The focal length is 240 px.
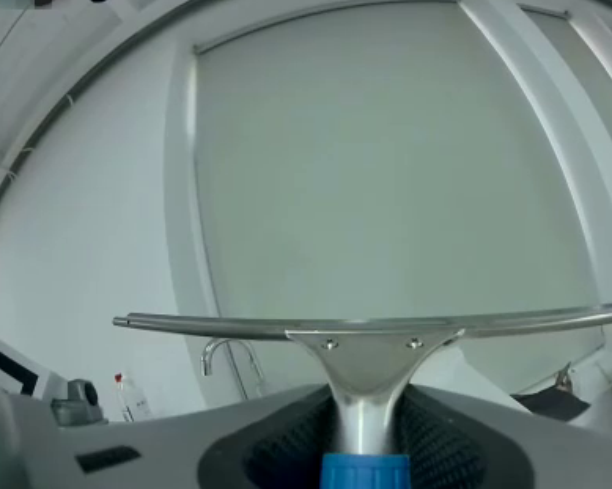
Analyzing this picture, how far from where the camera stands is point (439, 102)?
2.839ft

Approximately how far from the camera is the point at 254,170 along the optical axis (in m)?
0.999

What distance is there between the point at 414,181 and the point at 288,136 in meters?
0.552

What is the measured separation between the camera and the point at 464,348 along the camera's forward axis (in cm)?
68.9

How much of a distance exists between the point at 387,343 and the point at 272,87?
126.4cm

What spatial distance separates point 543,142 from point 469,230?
2.089 ft

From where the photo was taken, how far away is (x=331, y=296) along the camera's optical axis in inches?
32.92

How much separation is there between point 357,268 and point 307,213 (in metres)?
0.281

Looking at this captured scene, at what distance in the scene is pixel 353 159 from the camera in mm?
905

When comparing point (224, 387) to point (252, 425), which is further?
point (224, 387)

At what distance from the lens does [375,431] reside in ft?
0.235

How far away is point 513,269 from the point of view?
0.683 m

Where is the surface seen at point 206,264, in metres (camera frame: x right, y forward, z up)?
(-0.408, 0.981, -0.078)

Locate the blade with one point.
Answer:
[378,324]

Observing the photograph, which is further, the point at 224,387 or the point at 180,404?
the point at 224,387

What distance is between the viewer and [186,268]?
2.894ft

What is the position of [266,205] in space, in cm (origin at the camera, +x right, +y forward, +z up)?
(-15.6, 95.6, 15.4)

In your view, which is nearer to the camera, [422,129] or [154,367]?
[154,367]
